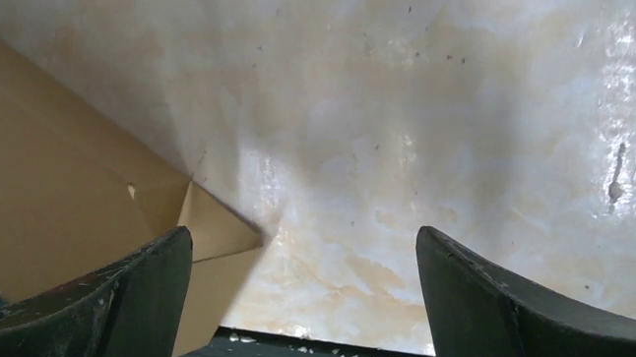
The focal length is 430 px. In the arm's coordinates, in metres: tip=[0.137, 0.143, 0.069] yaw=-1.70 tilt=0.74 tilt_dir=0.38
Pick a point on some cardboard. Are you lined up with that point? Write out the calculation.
Cardboard: at (37, 193)
Spot straight below the gripper: (356, 192)
Error right in the image ≈ -0.114 m
Error up in the image ≈ 0.006 m
Image right, in the arm's axes = (cos(yaw), sin(yaw)) = (cos(-1.70), sin(-1.70)) = (-0.129, -0.992)
Image up, in the arm's axes = (-sin(yaw), cos(yaw)) = (0.992, -0.129)
Move = error right × image right + error up × image up = -0.114 × (-0.129, -0.992) + 0.006 × (0.992, -0.129) = (0.021, 0.112) m
Target = tip + move = (0.137, 0.143) + (0.021, 0.112) = (0.158, 0.255) m
Distance to move = √(0.021² + 0.112²) = 0.114 m
Lined up (within 0.02 m)? 0.114 ≥ 0.02, so no
